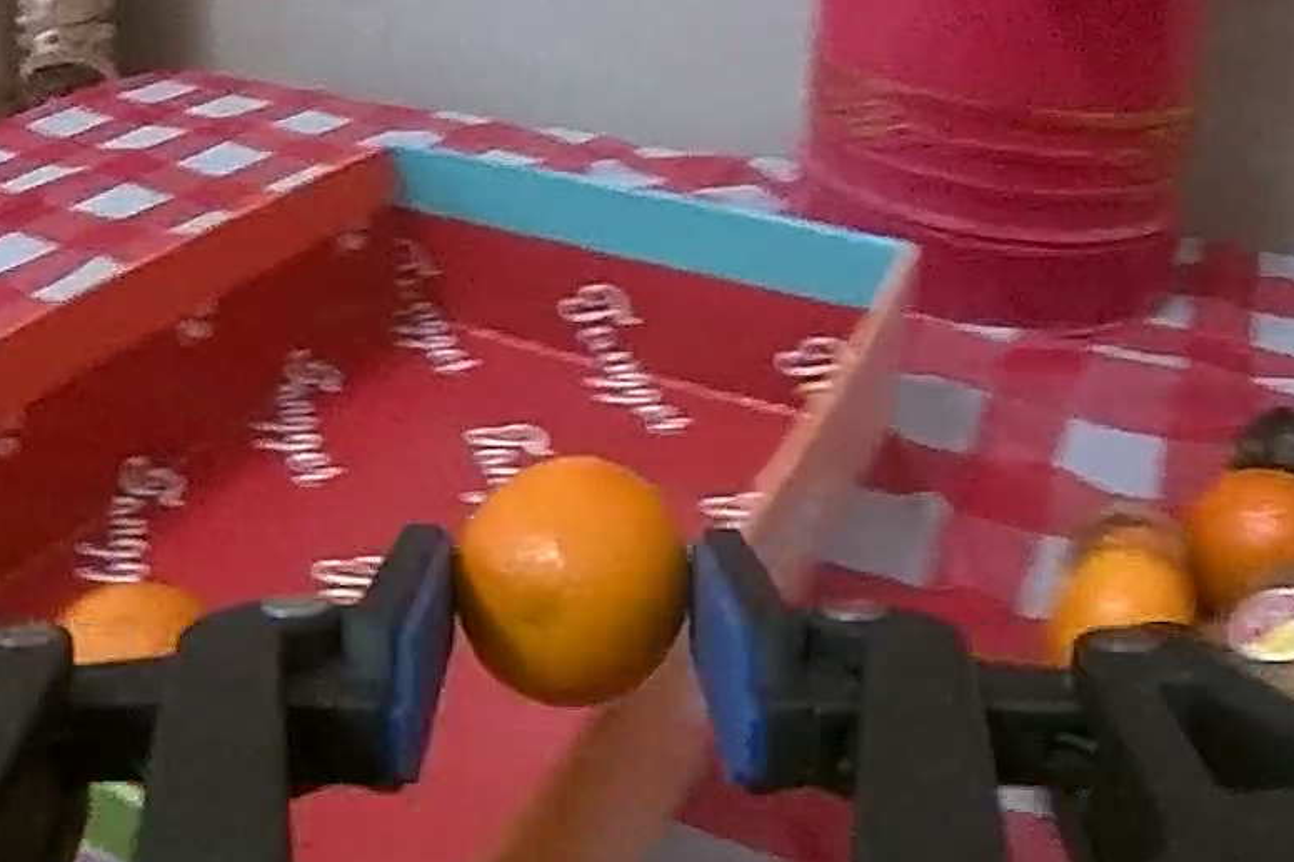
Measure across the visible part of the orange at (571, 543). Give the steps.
Actual span ≈ 2.6 cm
Edge pixels: (571, 457), (571, 704)
Span in the image = 704 - 457 = 247 px
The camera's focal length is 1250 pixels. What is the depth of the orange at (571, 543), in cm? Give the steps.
Distance from the camera = focal length × actual span / span in the image = 1250 × 2.6 / 247 = 13.2 cm
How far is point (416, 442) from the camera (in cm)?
33.4
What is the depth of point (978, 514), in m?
0.306
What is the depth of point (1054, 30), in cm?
36.4
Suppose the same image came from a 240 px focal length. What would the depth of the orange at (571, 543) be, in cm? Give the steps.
Distance from the camera = focal length × actual span / span in the image = 240 × 2.6 / 247 = 2.5 cm
